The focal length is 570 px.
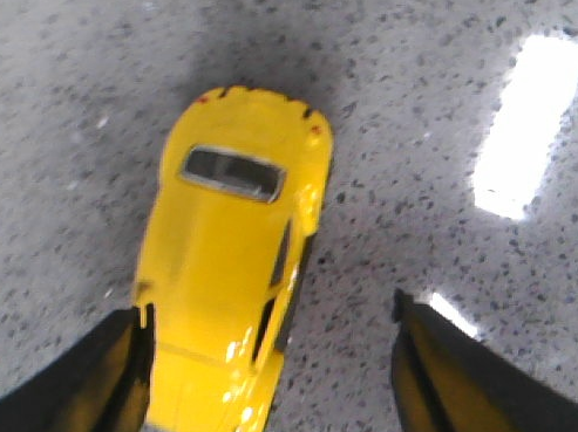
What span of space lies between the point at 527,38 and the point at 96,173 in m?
0.132

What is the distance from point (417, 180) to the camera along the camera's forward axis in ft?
0.546

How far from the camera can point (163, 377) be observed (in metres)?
0.144

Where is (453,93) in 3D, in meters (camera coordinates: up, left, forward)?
(0.034, -0.045, 0.161)

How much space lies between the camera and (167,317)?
140 mm

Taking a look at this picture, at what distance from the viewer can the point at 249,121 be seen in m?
0.148

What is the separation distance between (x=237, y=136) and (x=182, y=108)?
0.122ft

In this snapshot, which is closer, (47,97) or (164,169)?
(164,169)

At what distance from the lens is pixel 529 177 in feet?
0.530

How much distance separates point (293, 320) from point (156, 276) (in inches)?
2.07

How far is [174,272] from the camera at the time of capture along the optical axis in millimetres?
140

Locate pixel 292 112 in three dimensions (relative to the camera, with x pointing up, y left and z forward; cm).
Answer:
(2.7, -0.1, 15.3)

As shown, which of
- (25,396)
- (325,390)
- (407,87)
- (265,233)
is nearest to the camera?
(25,396)

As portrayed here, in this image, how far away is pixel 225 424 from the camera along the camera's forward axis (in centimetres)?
15.1

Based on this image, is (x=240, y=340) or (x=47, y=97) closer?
(x=240, y=340)

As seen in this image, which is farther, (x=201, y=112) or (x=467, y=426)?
(x=201, y=112)

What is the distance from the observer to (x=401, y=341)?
113mm

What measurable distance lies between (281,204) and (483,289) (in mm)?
68

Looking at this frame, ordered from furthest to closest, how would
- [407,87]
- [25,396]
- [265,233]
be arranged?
[407,87], [265,233], [25,396]

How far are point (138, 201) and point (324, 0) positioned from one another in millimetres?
83

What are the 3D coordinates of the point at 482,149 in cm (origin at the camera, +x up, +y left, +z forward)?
(1.9, -5.3, 16.2)

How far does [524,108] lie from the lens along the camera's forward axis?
159mm

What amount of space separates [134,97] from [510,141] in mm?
111
